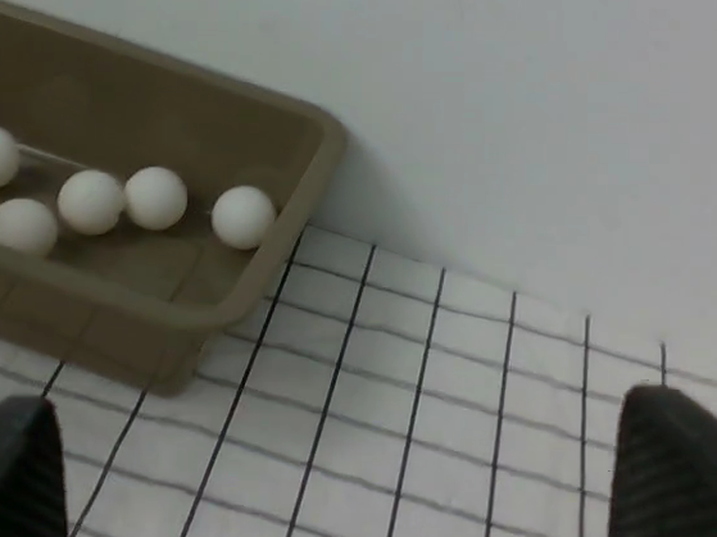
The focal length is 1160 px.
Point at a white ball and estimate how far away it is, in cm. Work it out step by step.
Position in the image: (243, 213)
Edges: (225, 242), (258, 190)
Size in the image = sqrt((258 - 225)**2 + (242 - 190)**2) = 62 px
Physical size ~ 3.5 cm
Depth = focal length * physical size / size in the image = 1160 * 3.5 / 62 = 65.5 cm
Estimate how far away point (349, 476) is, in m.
0.545
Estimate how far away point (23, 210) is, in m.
0.632
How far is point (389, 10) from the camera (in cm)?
66.4
